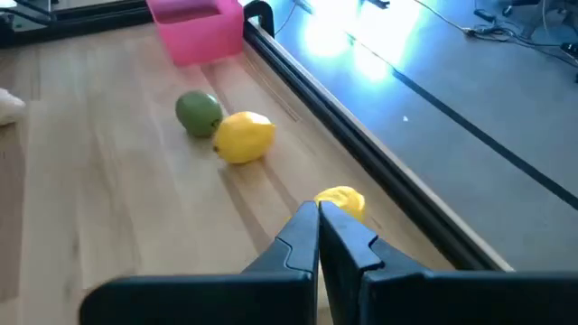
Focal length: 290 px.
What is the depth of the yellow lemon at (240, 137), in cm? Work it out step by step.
Real size ≈ 6.1 cm
Endpoints: (214, 137), (274, 137)
Apparent size = 274 - 214 = 60 px
Distance = focal length · real size / apparent size = 290 · 6.1 / 60 = 29.5 cm
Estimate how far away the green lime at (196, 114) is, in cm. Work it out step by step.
Real size ≈ 4.6 cm
Endpoints: (184, 127), (213, 97)
Apparent size = √((213 - 184)² + (127 - 97)²) = 42 px
Distance = focal length · real size / apparent size = 290 · 4.6 / 42 = 31.8 cm
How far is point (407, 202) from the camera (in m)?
0.281
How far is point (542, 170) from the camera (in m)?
1.481
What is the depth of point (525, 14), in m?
2.684
